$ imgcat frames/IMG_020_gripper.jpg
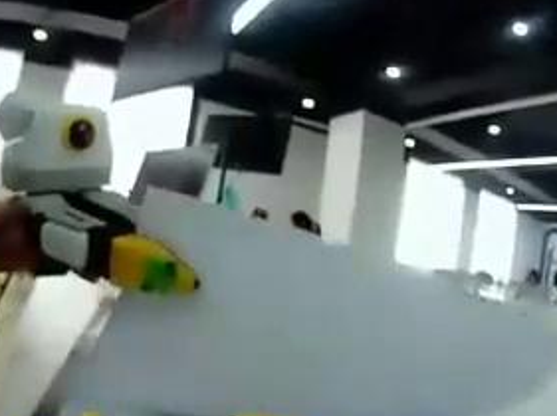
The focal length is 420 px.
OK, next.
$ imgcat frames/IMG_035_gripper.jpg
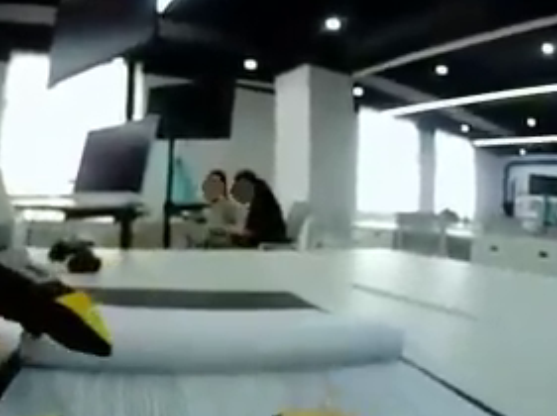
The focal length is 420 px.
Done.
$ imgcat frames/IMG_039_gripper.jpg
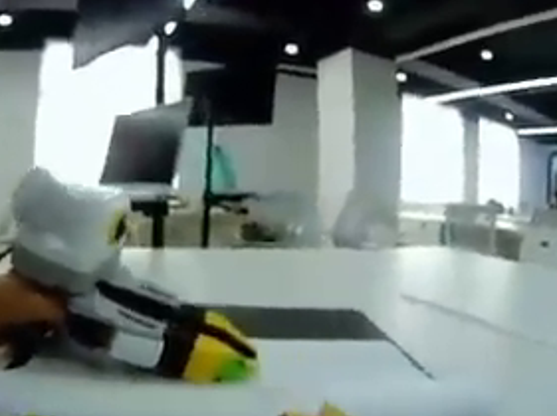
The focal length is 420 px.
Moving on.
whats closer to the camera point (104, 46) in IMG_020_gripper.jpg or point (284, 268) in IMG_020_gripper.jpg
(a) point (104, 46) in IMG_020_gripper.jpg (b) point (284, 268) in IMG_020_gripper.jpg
b
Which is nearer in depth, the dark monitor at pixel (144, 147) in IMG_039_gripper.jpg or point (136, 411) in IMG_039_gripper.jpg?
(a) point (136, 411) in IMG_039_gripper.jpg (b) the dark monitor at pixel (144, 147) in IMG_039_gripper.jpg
a
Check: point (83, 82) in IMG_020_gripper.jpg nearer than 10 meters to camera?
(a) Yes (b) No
a
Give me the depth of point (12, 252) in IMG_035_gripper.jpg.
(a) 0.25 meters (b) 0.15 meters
a
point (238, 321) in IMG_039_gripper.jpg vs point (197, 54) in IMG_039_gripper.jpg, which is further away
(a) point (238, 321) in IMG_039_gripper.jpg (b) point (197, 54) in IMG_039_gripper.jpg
b
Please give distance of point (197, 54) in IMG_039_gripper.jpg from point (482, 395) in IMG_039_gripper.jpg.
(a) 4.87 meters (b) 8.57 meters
a
